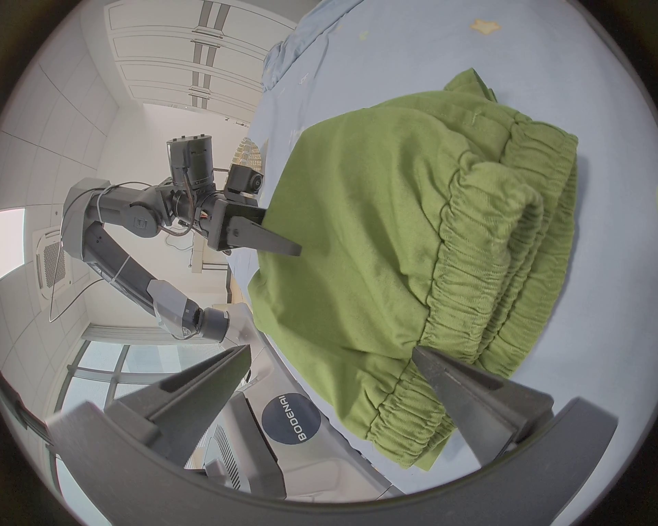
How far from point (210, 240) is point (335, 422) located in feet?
0.824

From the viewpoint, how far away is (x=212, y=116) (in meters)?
1.853

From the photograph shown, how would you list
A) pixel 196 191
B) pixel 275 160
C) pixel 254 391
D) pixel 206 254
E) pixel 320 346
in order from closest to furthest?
1. pixel 320 346
2. pixel 196 191
3. pixel 254 391
4. pixel 275 160
5. pixel 206 254

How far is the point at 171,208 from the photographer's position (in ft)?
0.645

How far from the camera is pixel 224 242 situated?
16.7 centimetres

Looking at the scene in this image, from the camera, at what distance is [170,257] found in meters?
2.489

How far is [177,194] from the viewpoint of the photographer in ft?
0.617

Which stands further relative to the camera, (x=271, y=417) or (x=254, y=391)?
(x=254, y=391)

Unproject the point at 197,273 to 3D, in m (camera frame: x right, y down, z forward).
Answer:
(-2.424, 0.187, 2.816)

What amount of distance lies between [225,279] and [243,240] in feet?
12.091

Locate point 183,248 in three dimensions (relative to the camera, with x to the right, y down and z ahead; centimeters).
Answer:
(-257.3, -27.3, 260.8)

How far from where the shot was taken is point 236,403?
19.5 cm

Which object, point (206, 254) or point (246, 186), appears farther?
point (206, 254)

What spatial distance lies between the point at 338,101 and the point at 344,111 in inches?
1.42

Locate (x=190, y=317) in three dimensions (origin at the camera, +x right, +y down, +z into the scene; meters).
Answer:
(-0.329, 0.130, 0.344)

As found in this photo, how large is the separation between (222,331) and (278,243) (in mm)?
386

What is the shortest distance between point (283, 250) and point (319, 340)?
85 mm

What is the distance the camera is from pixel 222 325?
0.404 meters

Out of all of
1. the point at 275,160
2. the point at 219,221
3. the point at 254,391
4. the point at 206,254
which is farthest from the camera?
the point at 206,254

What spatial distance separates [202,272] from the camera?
9.554 ft

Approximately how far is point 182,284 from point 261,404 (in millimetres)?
3653

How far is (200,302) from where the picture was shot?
2987 millimetres

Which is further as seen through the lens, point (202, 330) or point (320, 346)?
point (202, 330)
